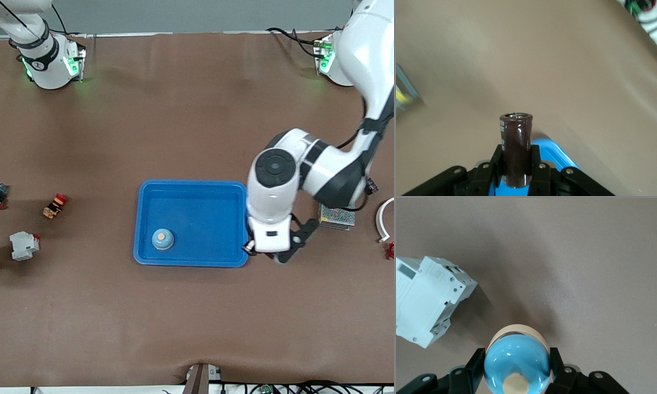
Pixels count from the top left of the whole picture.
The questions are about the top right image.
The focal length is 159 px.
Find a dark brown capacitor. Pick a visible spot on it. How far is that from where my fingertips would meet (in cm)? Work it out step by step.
Where the fingertips would meet: pixel (517, 159), depth ~ 16.4 cm
Dark brown capacitor: pixel (516, 149), depth ~ 13.4 cm
Ahead = object depth - fingertip depth = 13.4 - 16.4 = -3.0 cm
Right of the fingertips ~ 0.1 cm
Down from the fingertips ~ -2.0 cm
Distance = sqrt(ahead**2 + right**2 + down**2) = sqrt((-3.0)**2 + 0.1**2 + (-2.0)**2) = 3.6 cm
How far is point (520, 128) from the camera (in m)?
0.13
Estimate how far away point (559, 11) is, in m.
0.33
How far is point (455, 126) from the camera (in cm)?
31.6
